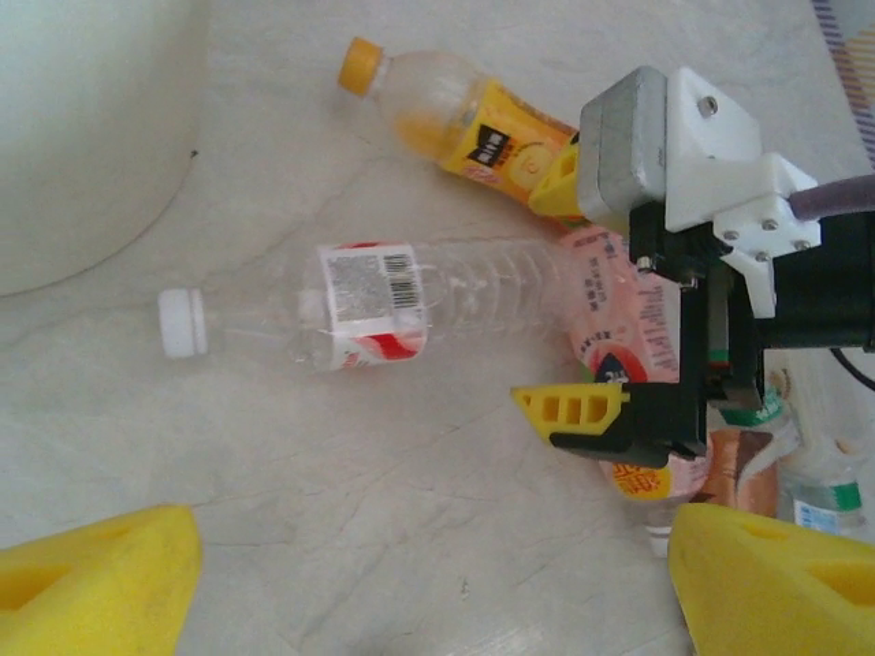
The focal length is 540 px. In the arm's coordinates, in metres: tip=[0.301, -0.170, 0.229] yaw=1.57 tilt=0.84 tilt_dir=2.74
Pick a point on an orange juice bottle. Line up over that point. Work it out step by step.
Orange juice bottle: pixel (451, 112)
Going straight down, the gripper lands at: (269, 510)
Error right in the picture ≈ 0.080 m
Error up in the picture ≈ 0.227 m
Picture right, in the arm's axes = (cos(yaw), sin(yaw)) = (cos(1.57), sin(1.57)) = (0.001, 1.000)
Picture up, in the arm's axes = (-sin(yaw), cos(yaw)) = (-1.000, 0.001)
Move = error right * picture right + error up * picture up = 0.080 * (0.001, 1.000) + 0.227 * (-1.000, 0.001) = (-0.227, 0.080) m
Goal = tip + move = (0.301, -0.170) + (-0.227, 0.080) = (0.074, -0.090) m
Length of the move = sqrt((-0.227)^2 + 0.080^2) = 0.241 m
Lined up before the move (within 0.02 m)? 0.241 >= 0.02, so no
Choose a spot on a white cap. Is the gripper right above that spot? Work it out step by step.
White cap: pixel (181, 306)
Going straight down, the gripper lands at: (269, 510)
Error right in the picture ≈ -0.052 m
Error up in the picture ≈ 0.088 m
Picture right, in the arm's axes = (cos(yaw), sin(yaw)) = (cos(1.57), sin(1.57)) = (0.001, 1.000)
Picture up, in the arm's axes = (-sin(yaw), cos(yaw)) = (-1.000, 0.001)
Move = error right * picture right + error up * picture up = -0.052 * (0.001, 1.000) + 0.088 * (-1.000, 0.001) = (-0.088, -0.052) m
Goal = tip + move = (0.301, -0.170) + (-0.088, -0.052) = (0.213, -0.222) m
Length of the move = sqrt((-0.088)^2 + (-0.052)^2) = 0.102 m
Lined up (within 0.02 m)? 0.102 >= 0.02, so no
